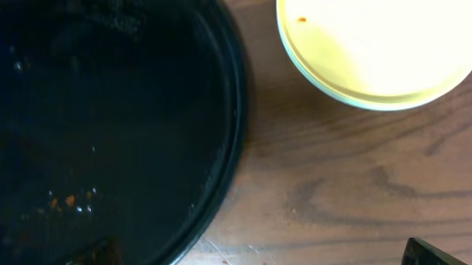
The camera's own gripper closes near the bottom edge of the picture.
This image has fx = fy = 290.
| remaining end effector advance to the plates seen at (384, 44) | 219 mm |
| sideways alignment to the plates seen at (384, 44) | 119 mm right |
| the plates seen at (384, 44) above/below tool axis (wrist cam) | 57 mm up |
